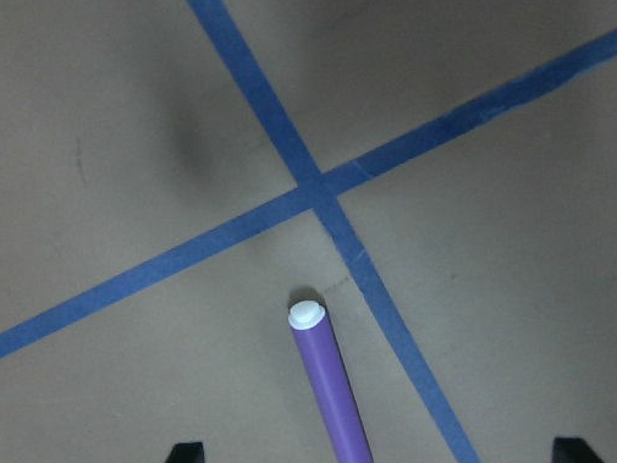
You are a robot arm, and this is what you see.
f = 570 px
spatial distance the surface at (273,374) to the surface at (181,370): 4.0 centimetres.
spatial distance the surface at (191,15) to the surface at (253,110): 3.6 centimetres.
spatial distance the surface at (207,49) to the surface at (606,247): 16.9 centimetres.
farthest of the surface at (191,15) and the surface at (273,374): The surface at (273,374).
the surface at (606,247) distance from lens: 22.0 centimetres.
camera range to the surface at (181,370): 24.9 centimetres.
